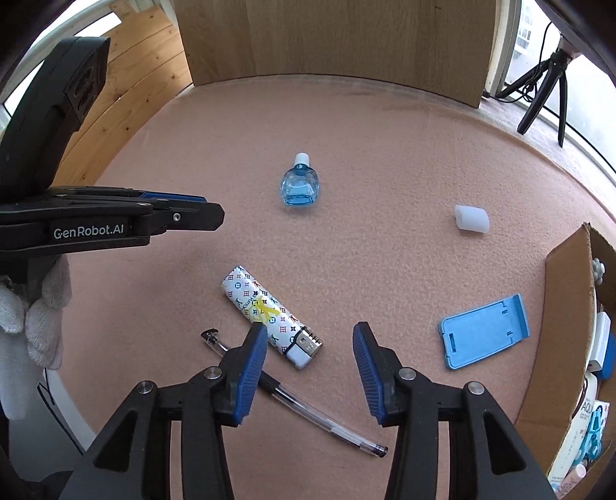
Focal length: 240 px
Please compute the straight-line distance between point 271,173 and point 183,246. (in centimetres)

10.6 cm

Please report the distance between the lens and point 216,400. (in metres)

0.066 m

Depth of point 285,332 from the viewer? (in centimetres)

14.4 cm

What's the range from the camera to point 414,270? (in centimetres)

15.8 cm

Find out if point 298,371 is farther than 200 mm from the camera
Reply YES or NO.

NO

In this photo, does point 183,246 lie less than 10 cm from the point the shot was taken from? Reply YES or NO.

NO

